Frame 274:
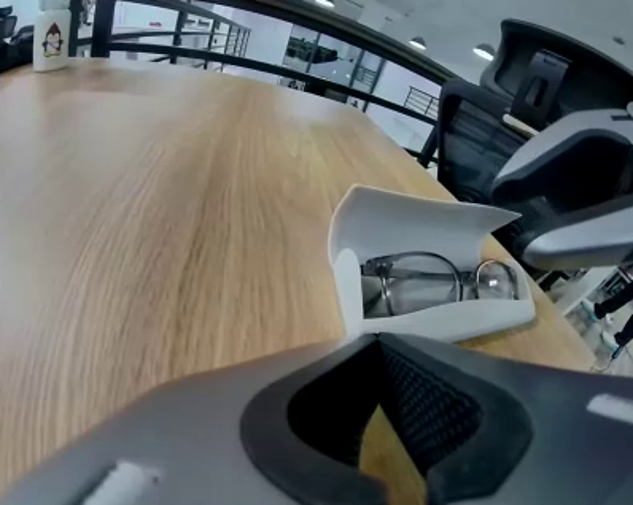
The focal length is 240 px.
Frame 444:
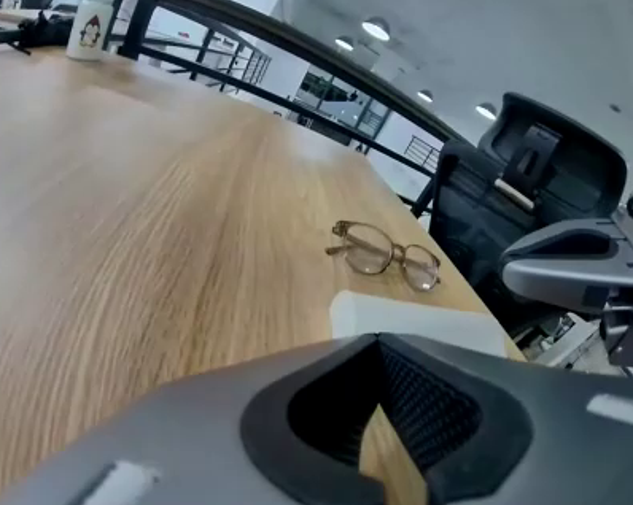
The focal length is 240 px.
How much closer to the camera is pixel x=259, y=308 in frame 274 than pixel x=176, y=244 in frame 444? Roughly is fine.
41 millimetres
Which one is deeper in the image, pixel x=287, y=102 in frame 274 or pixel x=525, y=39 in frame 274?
pixel x=287, y=102 in frame 274
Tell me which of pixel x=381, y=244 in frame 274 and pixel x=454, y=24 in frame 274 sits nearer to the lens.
pixel x=381, y=244 in frame 274
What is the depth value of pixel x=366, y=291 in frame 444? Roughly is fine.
213 millimetres
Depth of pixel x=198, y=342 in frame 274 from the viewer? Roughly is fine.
110 millimetres
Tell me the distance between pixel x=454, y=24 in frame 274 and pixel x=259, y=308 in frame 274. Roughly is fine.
6286 millimetres
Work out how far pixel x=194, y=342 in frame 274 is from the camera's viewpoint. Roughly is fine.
109 millimetres
